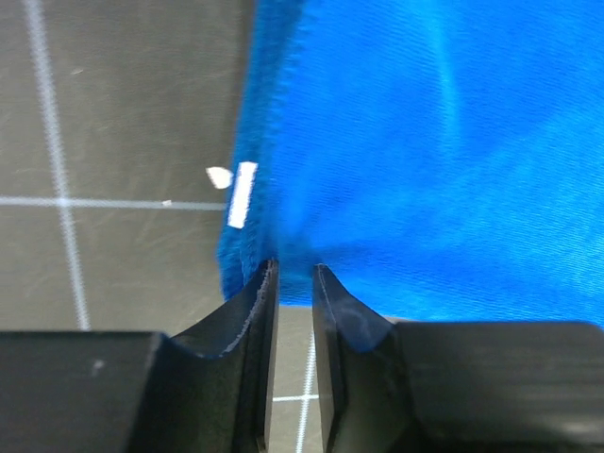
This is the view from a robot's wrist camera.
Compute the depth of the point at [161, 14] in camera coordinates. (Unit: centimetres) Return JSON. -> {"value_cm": 12.0}
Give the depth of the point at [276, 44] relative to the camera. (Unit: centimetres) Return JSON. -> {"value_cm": 12.5}
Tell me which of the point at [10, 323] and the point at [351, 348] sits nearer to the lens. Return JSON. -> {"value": "point at [351, 348]"}
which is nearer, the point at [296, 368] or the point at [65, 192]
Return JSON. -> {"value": "point at [65, 192]"}
